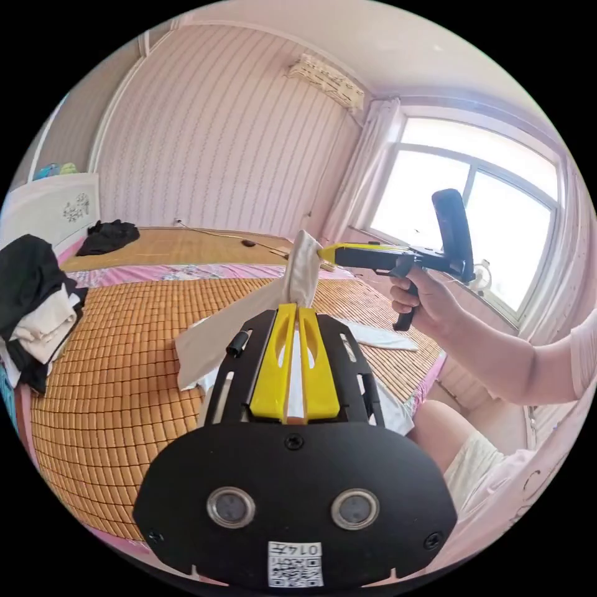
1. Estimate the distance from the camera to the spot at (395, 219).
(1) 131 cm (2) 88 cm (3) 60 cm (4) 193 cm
(4) 193 cm
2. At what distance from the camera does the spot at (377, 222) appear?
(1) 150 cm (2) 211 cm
(2) 211 cm
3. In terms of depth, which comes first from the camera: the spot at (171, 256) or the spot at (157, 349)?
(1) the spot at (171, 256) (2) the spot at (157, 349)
(2) the spot at (157, 349)
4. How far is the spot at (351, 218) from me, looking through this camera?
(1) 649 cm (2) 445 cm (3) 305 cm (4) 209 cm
(4) 209 cm
